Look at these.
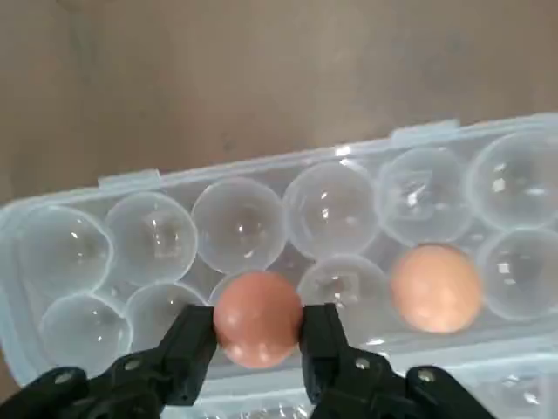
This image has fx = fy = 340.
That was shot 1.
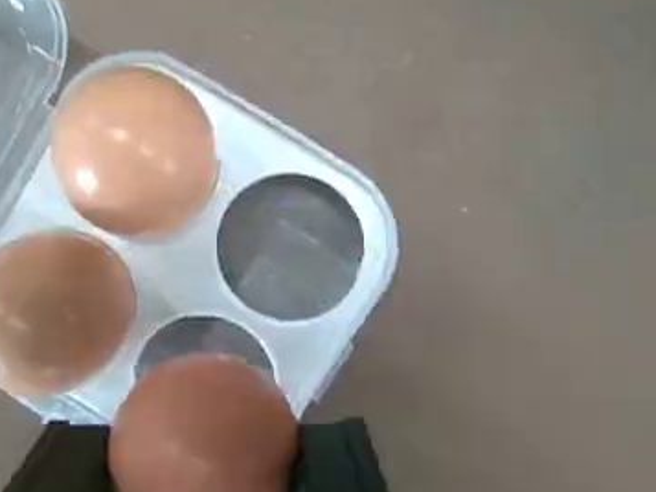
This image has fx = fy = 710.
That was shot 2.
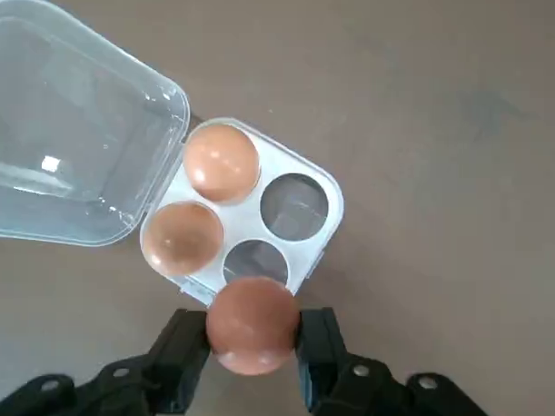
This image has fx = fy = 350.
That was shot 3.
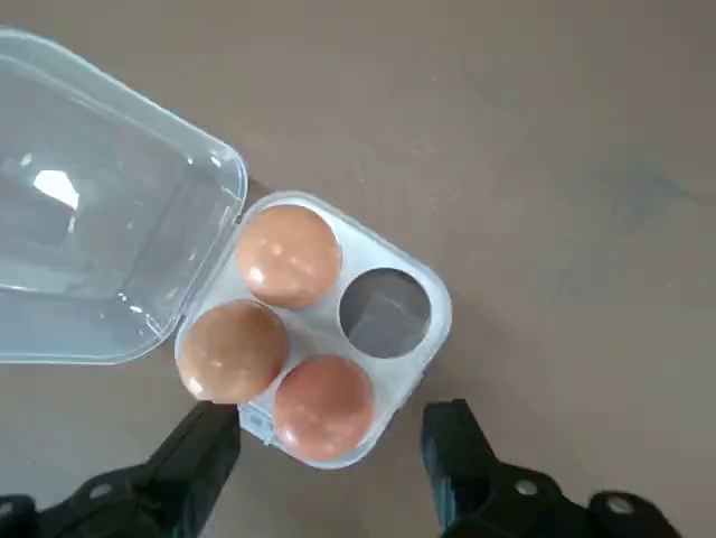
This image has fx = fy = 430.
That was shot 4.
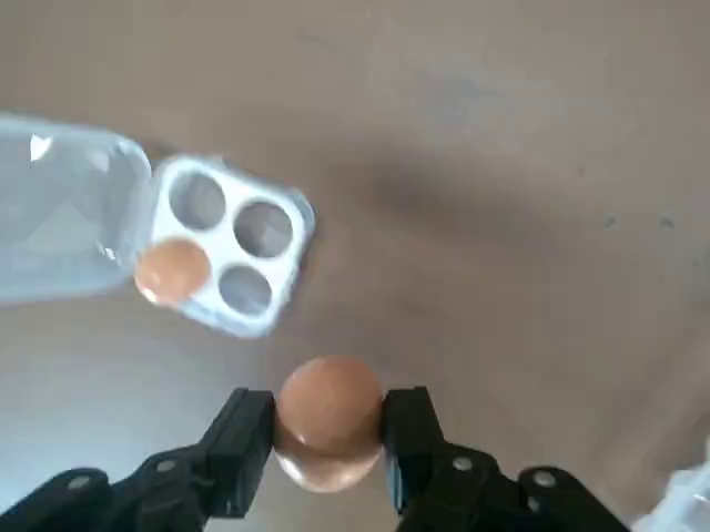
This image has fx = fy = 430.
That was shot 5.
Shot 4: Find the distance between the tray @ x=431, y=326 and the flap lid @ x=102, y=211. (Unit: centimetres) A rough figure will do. 14
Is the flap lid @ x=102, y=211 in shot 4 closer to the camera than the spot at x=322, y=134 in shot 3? Yes
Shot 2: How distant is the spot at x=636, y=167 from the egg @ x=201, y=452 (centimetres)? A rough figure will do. 17
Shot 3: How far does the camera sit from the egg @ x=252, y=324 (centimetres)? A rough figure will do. 12
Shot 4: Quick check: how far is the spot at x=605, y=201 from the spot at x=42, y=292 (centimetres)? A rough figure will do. 25
